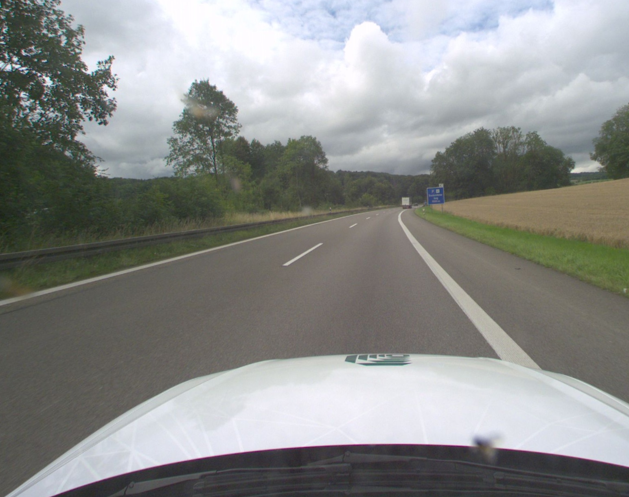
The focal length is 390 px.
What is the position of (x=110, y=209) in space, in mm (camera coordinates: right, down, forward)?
(-8220, -1686, 17618)

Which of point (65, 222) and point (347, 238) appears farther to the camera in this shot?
point (347, 238)

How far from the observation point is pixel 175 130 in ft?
176

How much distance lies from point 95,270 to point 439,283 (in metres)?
8.15

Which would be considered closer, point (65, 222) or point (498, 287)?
point (498, 287)

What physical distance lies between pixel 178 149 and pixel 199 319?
177 ft

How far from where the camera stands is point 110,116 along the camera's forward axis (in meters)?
21.2

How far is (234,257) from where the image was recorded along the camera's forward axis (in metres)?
12.9

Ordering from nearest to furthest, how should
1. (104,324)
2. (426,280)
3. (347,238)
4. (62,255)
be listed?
(104,324) < (426,280) < (62,255) < (347,238)

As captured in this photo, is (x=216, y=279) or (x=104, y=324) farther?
(x=216, y=279)

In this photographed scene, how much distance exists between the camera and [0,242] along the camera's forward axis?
12.6 meters

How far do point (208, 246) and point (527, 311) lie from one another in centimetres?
1316

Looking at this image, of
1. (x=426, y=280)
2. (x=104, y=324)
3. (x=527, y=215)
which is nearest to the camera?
(x=104, y=324)

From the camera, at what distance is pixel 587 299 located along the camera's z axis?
18.9 ft

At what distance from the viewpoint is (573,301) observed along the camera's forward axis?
576cm

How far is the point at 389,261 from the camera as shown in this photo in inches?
426

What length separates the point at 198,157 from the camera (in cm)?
5501

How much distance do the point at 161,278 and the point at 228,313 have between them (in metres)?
4.03

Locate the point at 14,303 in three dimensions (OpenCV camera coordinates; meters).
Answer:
(-4.90, 0.84, 7.57)

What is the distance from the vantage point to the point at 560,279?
736cm

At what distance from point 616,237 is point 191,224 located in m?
19.9

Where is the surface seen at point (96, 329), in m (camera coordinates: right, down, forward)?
(-2.72, 0.99, 5.69)

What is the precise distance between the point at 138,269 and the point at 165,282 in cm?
248
